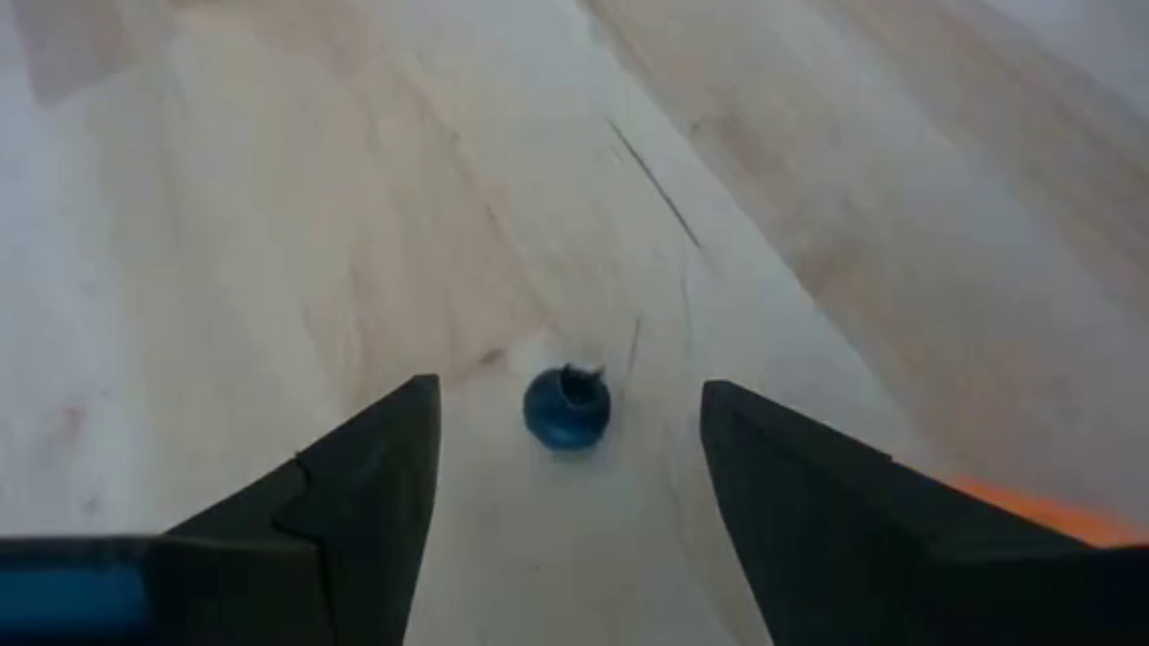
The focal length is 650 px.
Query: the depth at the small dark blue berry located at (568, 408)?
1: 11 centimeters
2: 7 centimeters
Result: 1
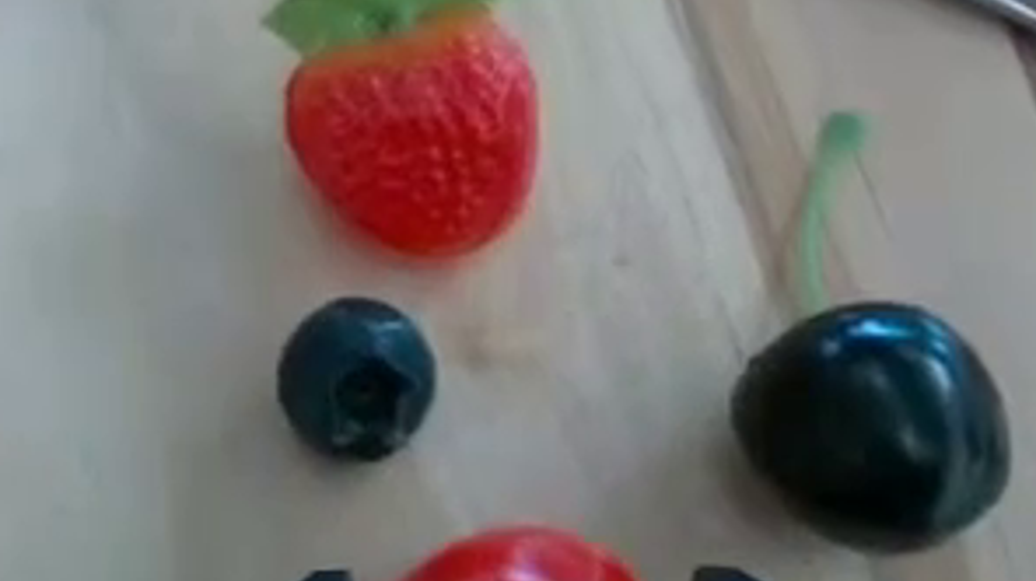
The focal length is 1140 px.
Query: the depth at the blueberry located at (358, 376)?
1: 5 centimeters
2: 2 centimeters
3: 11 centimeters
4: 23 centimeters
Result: 3
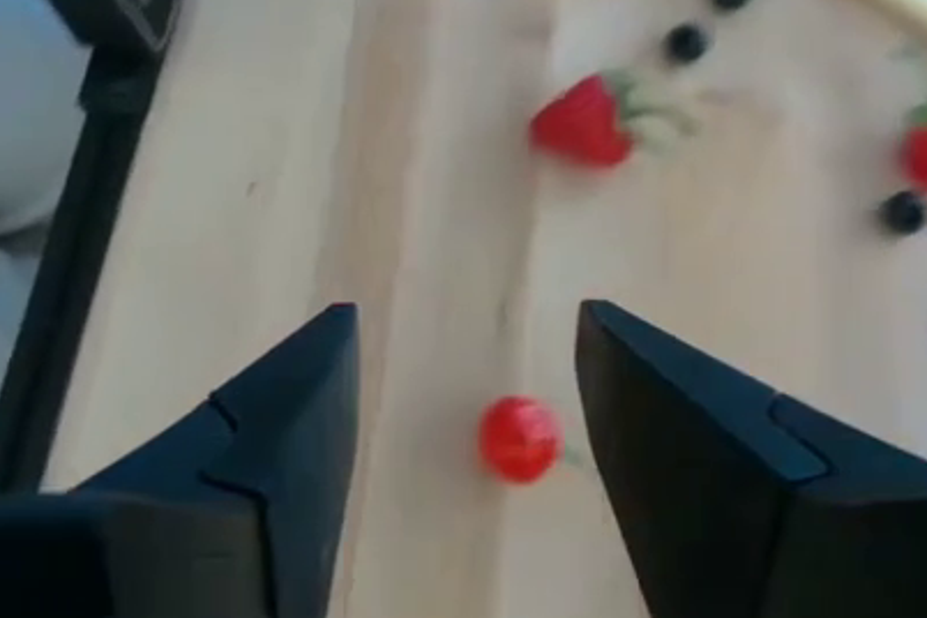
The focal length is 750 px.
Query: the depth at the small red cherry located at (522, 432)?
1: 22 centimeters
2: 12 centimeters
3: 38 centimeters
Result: 1
